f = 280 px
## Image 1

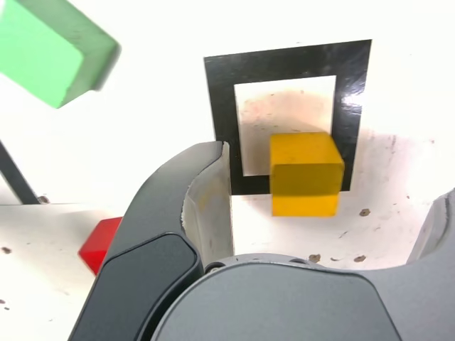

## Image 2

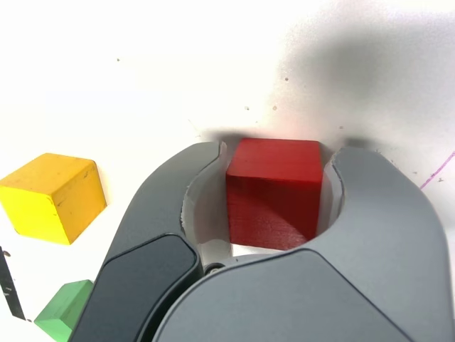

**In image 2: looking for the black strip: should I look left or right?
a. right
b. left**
b. left

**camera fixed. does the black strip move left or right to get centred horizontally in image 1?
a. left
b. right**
b. right

